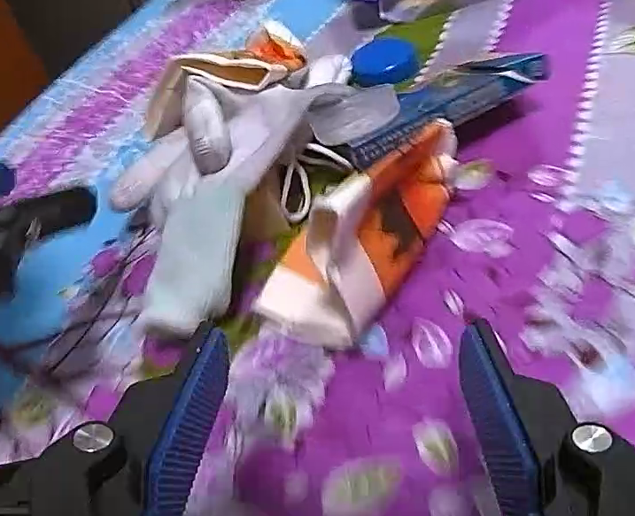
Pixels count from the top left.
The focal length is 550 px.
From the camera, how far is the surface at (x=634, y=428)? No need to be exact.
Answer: I'd say 14 centimetres.
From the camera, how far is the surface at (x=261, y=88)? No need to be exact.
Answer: I'd say 23 centimetres.
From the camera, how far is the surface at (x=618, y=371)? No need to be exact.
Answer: I'd say 15 centimetres.
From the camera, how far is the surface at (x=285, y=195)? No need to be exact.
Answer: I'd say 23 centimetres.
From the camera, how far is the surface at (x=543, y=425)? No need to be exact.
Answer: I'd say 8 centimetres.
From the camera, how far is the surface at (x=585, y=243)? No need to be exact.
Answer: I'd say 18 centimetres.
